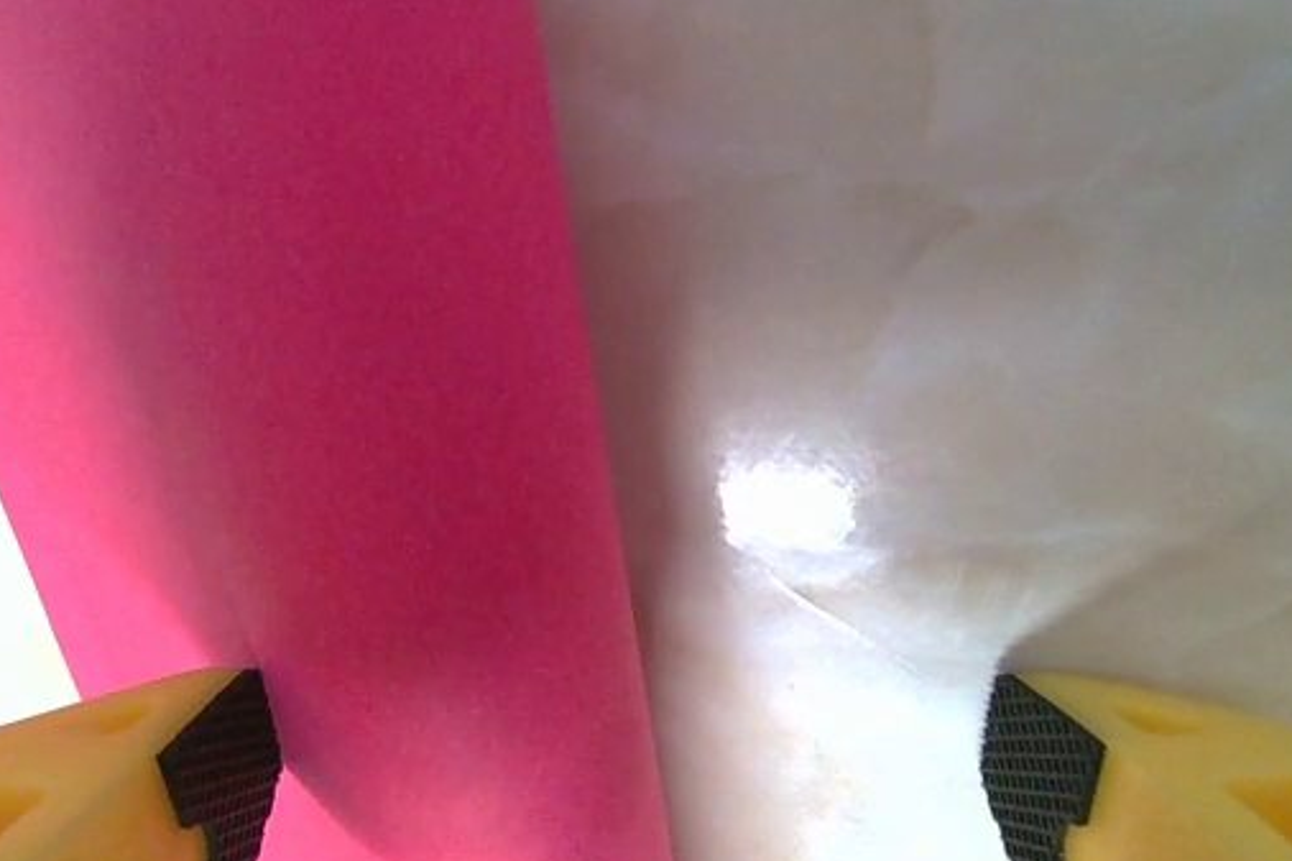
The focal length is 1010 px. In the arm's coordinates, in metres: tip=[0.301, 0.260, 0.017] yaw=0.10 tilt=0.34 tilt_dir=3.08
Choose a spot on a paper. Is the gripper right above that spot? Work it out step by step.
Paper: at (251, 223)
Where the gripper would land: (667, 652)
Gap right in the image ≈ -0.037 m
Gap up in the image ≈ 0.044 m
Image right, in the arm's axes = (cos(yaw), sin(yaw)) = (cos(0.10), sin(0.10)) = (0.995, 0.100)
Image up, in the arm's axes = (-sin(yaw), cos(yaw)) = (-0.100, 0.995)
Move = gap right × image right + gap up × image up = -0.037 × (0.995, 0.100) + 0.044 × (-0.100, 0.995) = (-0.041, 0.040) m
New position = tip + move = (0.301, 0.260) + (-0.041, 0.040) = (0.260, 0.300) m
Distance to move = √((-0.041)² + 0.040²) = 0.057 m
Lined up (within 0.02 m)? 0.057 ≥ 0.02, so no
